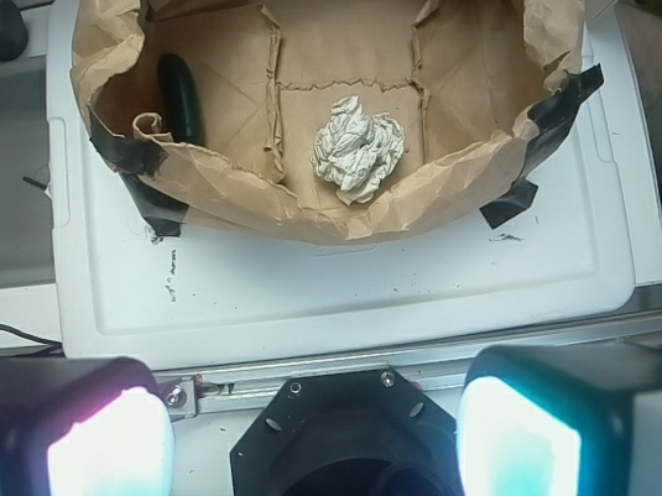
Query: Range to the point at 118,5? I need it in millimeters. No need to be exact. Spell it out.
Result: one hundred seventy-three millimetres
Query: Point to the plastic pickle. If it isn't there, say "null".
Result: 181,97
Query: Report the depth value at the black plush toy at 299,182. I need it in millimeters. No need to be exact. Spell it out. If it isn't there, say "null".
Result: null
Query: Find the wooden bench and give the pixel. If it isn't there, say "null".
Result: null
